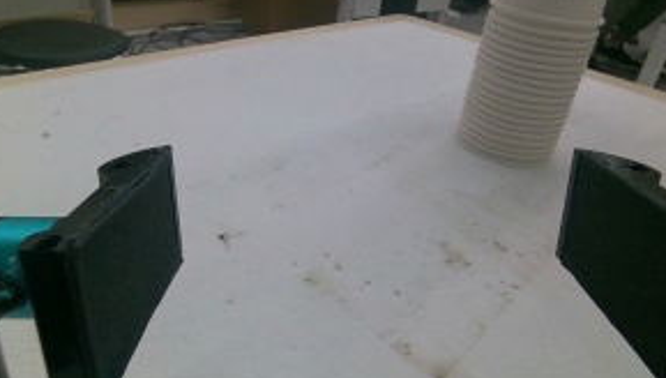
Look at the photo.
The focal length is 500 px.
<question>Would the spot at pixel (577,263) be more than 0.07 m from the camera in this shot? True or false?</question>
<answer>true</answer>
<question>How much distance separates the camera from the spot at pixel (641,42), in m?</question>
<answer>approx. 2.836 m</answer>
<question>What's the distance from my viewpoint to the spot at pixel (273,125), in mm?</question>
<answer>approx. 364 mm</answer>
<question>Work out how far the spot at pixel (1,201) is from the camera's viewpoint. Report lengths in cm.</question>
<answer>approx. 25.1 cm</answer>
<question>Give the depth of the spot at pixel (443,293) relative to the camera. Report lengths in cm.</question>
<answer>approx. 23.4 cm</answer>
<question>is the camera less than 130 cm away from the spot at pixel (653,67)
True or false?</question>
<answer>false</answer>
